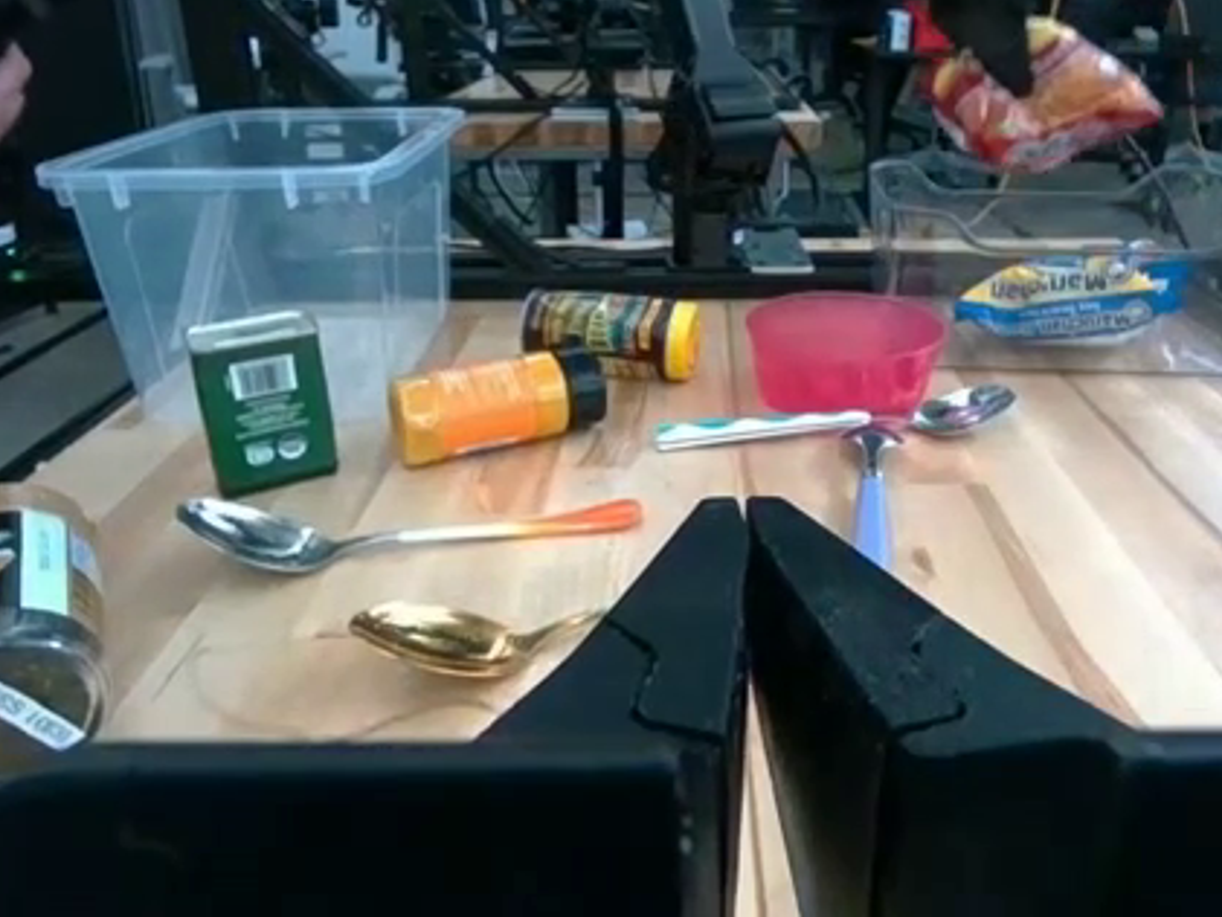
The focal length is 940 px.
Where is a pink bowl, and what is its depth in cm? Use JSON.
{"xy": [834, 361], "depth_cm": 52.9}
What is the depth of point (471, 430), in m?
0.49
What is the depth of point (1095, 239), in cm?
61.2
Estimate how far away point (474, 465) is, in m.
0.50
